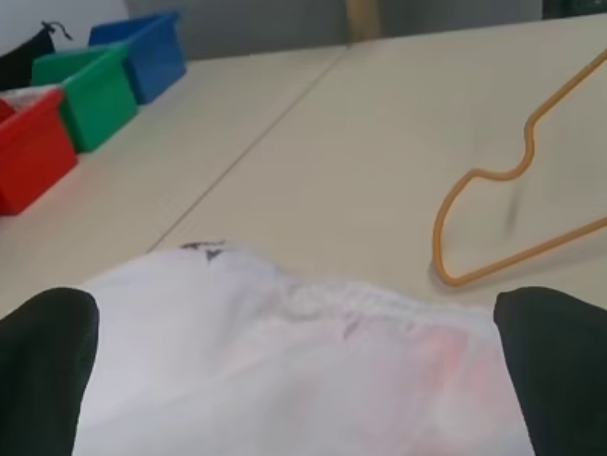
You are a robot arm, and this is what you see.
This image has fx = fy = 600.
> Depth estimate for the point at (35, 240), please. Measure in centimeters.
Roughly 47.8 cm from the viewpoint.
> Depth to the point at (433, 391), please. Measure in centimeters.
Maybe 24.0 cm.
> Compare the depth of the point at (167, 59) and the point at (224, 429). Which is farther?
The point at (167, 59) sits farther back.
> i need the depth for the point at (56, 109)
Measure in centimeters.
56.8 cm.
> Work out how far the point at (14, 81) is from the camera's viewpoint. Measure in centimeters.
It's 71.6 cm away.
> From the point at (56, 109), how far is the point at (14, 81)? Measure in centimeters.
Looks like 19.9 cm.
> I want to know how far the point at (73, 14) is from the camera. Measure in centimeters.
85.2 cm from the camera.
